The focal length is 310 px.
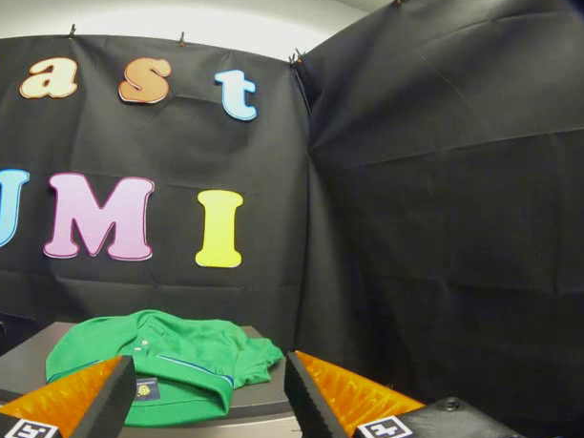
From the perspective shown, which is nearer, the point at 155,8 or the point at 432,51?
the point at 432,51

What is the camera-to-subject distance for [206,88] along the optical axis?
1.116 meters

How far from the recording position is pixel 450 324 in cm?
68.4

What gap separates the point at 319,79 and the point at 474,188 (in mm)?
817

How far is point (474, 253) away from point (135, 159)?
1.056 m

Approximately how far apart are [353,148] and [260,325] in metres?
0.775

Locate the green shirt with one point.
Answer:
[168,367]

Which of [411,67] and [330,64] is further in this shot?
[330,64]

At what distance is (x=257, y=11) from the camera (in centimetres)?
130.9

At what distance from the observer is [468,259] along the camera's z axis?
667 mm

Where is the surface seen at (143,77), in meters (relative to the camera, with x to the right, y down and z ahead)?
(-0.532, -0.638, 0.990)

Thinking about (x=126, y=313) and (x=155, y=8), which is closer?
(x=126, y=313)

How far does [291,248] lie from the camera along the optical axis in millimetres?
1155

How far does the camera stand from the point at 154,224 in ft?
3.099

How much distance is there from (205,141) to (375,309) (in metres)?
0.881

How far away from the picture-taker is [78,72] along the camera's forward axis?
858 millimetres

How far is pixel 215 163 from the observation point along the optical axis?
1.086 m

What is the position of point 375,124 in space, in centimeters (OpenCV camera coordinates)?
(27.6, -33.4, 92.6)
